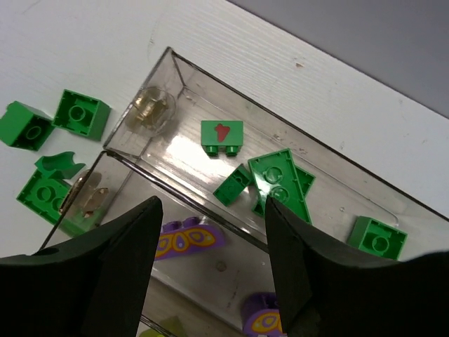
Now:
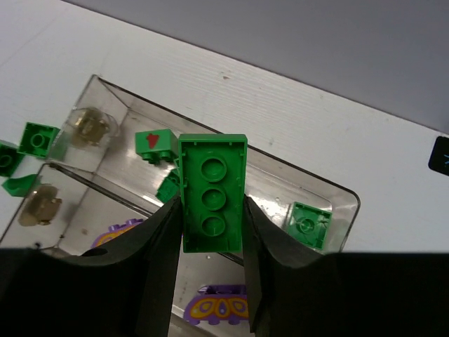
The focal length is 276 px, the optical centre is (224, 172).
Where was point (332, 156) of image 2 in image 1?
[403, 169]
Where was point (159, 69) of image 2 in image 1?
[222, 44]
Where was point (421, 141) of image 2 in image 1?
out of view
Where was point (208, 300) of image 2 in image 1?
[272, 315]
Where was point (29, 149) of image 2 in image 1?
[64, 122]
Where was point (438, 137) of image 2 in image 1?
out of view
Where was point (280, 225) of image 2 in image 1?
[341, 236]
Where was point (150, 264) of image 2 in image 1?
on the gripper
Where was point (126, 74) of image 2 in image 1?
[183, 45]
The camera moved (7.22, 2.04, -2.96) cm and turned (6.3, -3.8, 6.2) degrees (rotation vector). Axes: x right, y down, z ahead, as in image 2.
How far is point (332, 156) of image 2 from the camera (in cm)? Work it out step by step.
Match in image 1: (403, 169)
Lens distortion: small
Corrected for the turn = (403, 169) rotated by (-6.3, 3.8, -6.2) degrees = (431, 179)
Disparity in x = 431 - 332 = 99 px
Pixels from centre = 431 - 224 = 207 px
Depth = (focal length * move right - pixels from centre * move ahead) / disparity = (276 * 7.22 - 207 * (-2.96)) / 99 = (1992.72 - (-612.72)) / 99 = 2605.44 / 99 = 26.3 cm
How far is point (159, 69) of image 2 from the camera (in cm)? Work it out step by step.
Match in image 1: (222, 44)
Lens distortion: small
Corrected for the turn = (222, 44) rotated by (-6.3, 3.8, -6.2) degrees = (228, 79)
Disparity in x = 228 - 159 = 69 px
Pixels from centre = 228 - 224 = 4 px
Depth = (focal length * move right - pixels from centre * move ahead) / disparity = (276 * 7.22 - 4 * (-2.96)) / 69 = (1992.72 - (-11.84)) / 69 = 2004.56 / 69 = 29.1 cm
